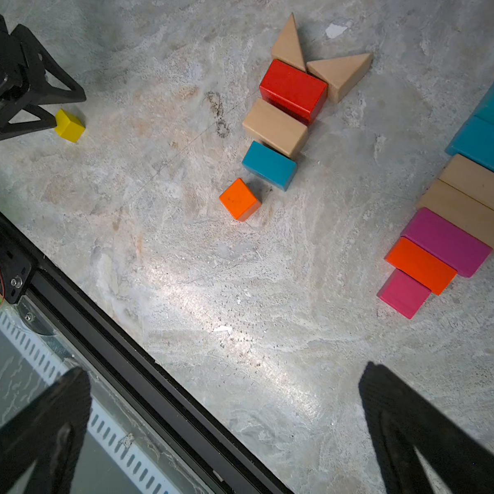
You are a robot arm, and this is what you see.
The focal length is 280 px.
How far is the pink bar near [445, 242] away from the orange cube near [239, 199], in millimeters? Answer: 188 mm
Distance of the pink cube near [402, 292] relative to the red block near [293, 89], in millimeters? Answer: 207 mm
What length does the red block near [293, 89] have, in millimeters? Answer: 65 mm
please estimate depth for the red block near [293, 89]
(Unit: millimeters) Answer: 276 mm
